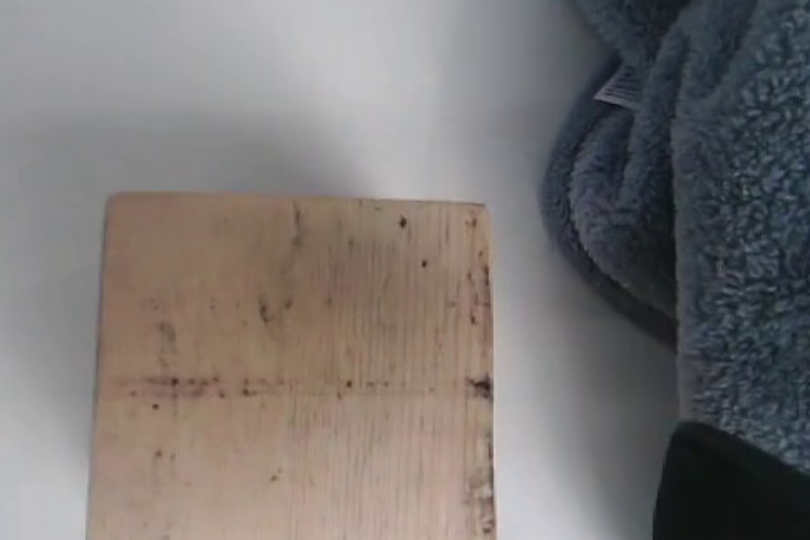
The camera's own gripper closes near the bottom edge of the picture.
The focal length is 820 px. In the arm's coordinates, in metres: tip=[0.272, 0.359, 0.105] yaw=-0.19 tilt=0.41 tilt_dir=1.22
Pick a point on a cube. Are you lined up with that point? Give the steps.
Cube: pixel (292, 405)
Where the gripper would land: (302, 478)
Gap right in the picture ~ -0.002 m
Gap up in the picture ~ 0.014 m
Picture right, in the arm's axes = (cos(yaw), sin(yaw)) = (cos(-0.19), sin(-0.19)) = (0.982, -0.189)
Picture up, in the arm's axes = (-sin(yaw), cos(yaw)) = (0.189, 0.982)
Move = gap right * picture right + gap up * picture up = -0.002 * (0.982, -0.189) + 0.014 * (0.189, 0.982) = (0.001, 0.014) m
New position = tip + move = (0.272, 0.359) + (0.001, 0.014) = (0.273, 0.373) m
Distance to move = sqrt(0.001**2 + 0.014**2) = 0.014 m
Lined up (within 0.02 m)? 0.014 < 0.02, so yes
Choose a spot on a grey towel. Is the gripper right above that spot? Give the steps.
Grey towel: pixel (735, 223)
Where the gripper would land: (302, 478)
Gap right in the picture ~ 0.090 m
Gap up in the picture ~ 0.052 m
Picture right, in the arm's axes = (cos(yaw), sin(yaw)) = (cos(-0.19), sin(-0.19)) = (0.982, -0.189)
Picture up, in the arm's axes = (-sin(yaw), cos(yaw)) = (0.189, 0.982)
Move = gap right * picture right + gap up * picture up = 0.090 * (0.982, -0.189) + 0.052 * (0.189, 0.982) = (0.098, 0.034) m
New position = tip + move = (0.272, 0.359) + (0.098, 0.034) = (0.370, 0.393) m
Distance to move = sqrt(0.098**2 + 0.034**2) = 0.104 m
Lined up (within 0.02 m)? 0.104 >= 0.02, so no
